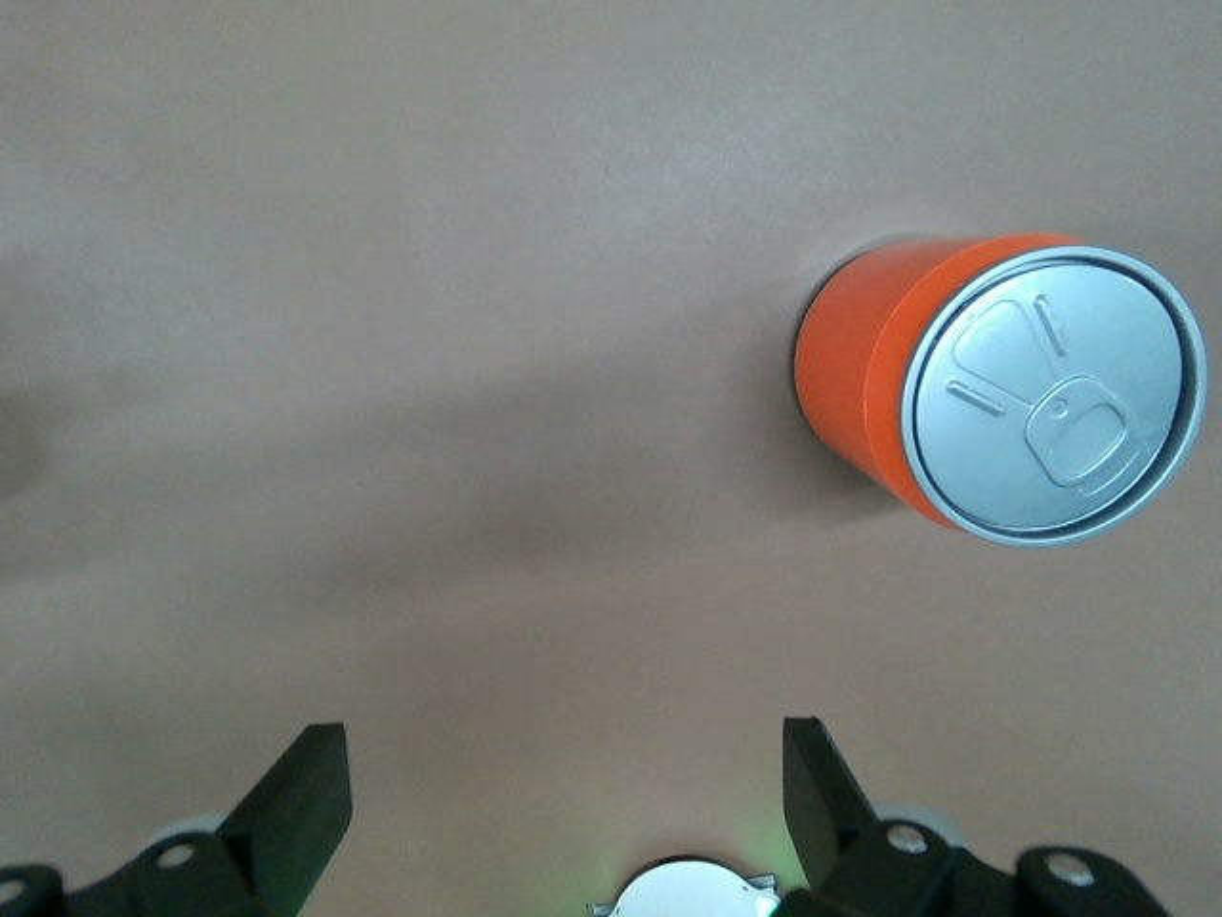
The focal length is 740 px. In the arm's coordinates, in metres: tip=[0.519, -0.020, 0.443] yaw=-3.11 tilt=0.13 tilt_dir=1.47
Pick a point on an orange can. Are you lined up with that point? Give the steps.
Orange can: at (1012, 381)
Where the gripper would land: (605, 400)
Gap right in the image ~ 0.223 m
Gap up in the image ~ 0.041 m
Image right, in the arm's axes = (cos(yaw), sin(yaw)) = (cos(-3.11), sin(-3.11)) = (-1.000, -0.032)
Image up, in the arm's axes = (-sin(yaw), cos(yaw)) = (0.032, -1.000)
Move = gap right * image right + gap up * image up = 0.223 * (-1.000, -0.032) + 0.041 * (0.032, -1.000) = (-0.222, -0.048) m
Goal = tip + move = (0.519, -0.020) + (-0.222, -0.048) = (0.297, -0.068) m
Length of the move = sqrt((-0.222)**2 + (-0.048)**2) = 0.227 m
Lined up (within 0.02 m)? 0.227 >= 0.02, so no
